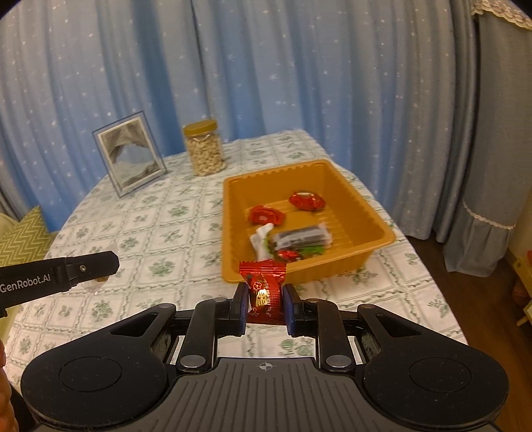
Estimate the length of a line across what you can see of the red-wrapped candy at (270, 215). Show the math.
Actual size ~ 6.3 cm
Opposite edges: (249, 213), (284, 217)
Size in the image = sqrt((284 - 249)**2 + (217 - 213)**2) = 35 px
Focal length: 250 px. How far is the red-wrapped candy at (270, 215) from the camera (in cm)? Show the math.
Depth = focal length * actual size / size in the image = 250 * 6.3 / 35 = 45.0 cm
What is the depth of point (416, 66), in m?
0.796
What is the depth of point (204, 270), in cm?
37.8
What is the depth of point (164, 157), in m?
0.885
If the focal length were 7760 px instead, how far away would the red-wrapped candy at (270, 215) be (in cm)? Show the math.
Depth = focal length * actual size / size in the image = 7760 * 6.3 / 35 = 1396.8 cm
